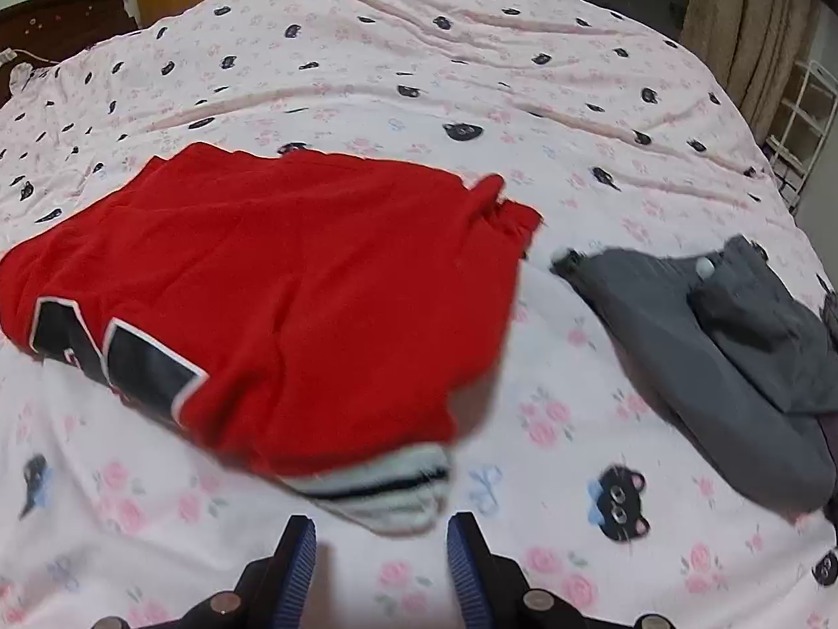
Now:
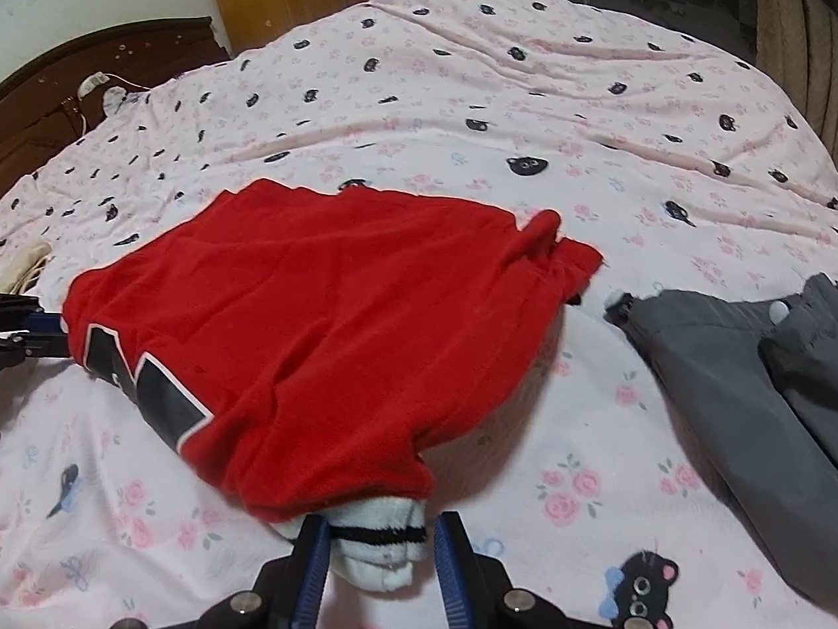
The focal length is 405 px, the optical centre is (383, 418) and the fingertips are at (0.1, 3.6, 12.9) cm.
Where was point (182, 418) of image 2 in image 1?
[171, 381]
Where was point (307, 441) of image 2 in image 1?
[328, 392]
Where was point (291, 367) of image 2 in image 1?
[279, 322]
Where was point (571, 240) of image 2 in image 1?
[513, 202]
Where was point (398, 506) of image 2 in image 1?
[428, 451]
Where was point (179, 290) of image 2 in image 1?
[131, 257]
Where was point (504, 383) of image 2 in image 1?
[496, 331]
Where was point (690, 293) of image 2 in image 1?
[630, 251]
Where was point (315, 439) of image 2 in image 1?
[336, 389]
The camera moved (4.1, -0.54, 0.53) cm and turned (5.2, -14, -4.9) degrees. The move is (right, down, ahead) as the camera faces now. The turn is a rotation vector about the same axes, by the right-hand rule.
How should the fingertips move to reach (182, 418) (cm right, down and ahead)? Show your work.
Match in image 1: (171, 381)
Lens distortion: significant, but it mostly cancels in the depth
With the camera's turn undone = (171, 381) rotated by (-5.2, 14, 4.9) degrees = (287, 407)
Shift in x = 287 − 182 = 105 px
Pixels from centre = 287 − 383 = -96 px
Depth = (focal length × move right − pixels from centre × move ahead) / shift = (405 × 4.1 − (-96) × 0.53) / 105 = (1660.5 − (-50.88)) / 105 = 1711.38 / 105 = 16.3 cm
Right of the camera ≈ -8.9 cm
Down from the camera ≈ 0.0 cm
From the fingertips = (right, down, depth) − fingertips = (-8.9, 0.0, 16.3) − (0.1, 3.6, 12.9) = (-9.0, -3.6, 3.4) cm
Between the fingers? no
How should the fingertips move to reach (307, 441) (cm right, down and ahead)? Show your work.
Match in image 1: (328, 392)
Lens distortion: small
With the camera's turn undone = (328, 392) rotated by (-5.2, 14, 4.9) degrees = (428, 429)
Shift in x = 428 − 307 = 121 px
Pixels from centre = 428 − 383 = 45 px
Depth = (focal length × move right − pixels from centre × move ahead) / shift = (405 × 4.1 − 45 × 0.53) / 121 = (1660.5 − 23.85) / 121 = 1636.65 / 121 = 13.5 cm
Right of the camera = (x − centre x) × depth / focal length = (307 − 383) × 13.5 / 405 = -2.5 cm
Down from the camera = (y − centre y) × depth / focal length = (441 − 418) × 13.5 / 405 = 0.8 cm
From the fingertips = (right, down, depth) − fingertips = (-2.5, 0.8, 13.5) − (0.1, 3.6, 12.9) = (-2.6, -2.8, 0.6) cm
Between the fingers? no
